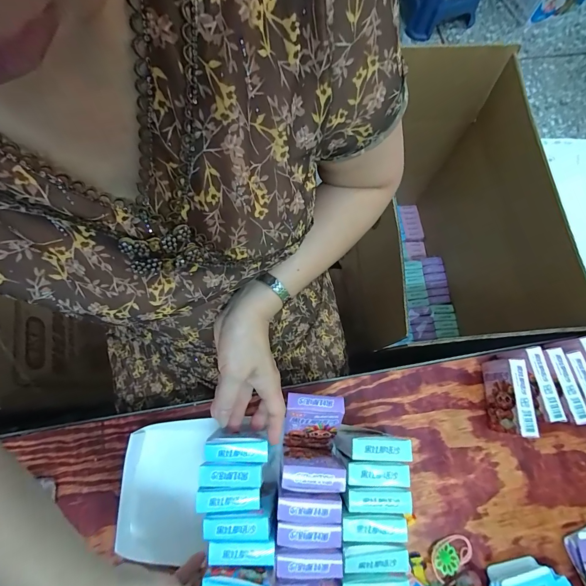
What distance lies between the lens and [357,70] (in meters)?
0.22

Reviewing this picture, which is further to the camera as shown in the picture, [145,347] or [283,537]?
[145,347]

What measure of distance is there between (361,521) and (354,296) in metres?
0.46

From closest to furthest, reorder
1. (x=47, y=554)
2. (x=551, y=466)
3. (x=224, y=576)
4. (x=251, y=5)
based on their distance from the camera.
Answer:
1. (x=251, y=5)
2. (x=47, y=554)
3. (x=224, y=576)
4. (x=551, y=466)

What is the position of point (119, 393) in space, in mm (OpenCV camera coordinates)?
(-271, 158, 507)

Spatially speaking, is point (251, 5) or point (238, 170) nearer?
point (251, 5)

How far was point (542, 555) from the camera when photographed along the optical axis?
408 millimetres

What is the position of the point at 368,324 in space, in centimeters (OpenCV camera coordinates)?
(16.1, 6.8, 69.4)

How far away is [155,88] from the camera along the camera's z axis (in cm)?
17.1

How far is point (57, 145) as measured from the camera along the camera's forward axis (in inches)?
7.03

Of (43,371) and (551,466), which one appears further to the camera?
(43,371)

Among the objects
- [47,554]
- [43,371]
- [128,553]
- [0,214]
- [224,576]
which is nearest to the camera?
[0,214]

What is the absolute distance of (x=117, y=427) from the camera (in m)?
0.44

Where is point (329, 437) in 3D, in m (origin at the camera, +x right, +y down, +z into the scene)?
(0.046, 0.180, 0.403)

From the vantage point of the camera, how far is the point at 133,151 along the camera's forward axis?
0.19 m

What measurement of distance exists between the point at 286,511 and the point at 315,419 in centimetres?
9.4

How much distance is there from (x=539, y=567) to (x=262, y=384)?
40.7cm

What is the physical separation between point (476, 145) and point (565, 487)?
69.4 cm

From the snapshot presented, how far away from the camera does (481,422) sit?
1.485ft

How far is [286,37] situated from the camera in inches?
7.17

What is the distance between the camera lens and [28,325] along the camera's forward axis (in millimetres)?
680

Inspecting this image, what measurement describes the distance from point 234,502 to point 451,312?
2.664ft

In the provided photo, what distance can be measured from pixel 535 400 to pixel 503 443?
8.4 cm
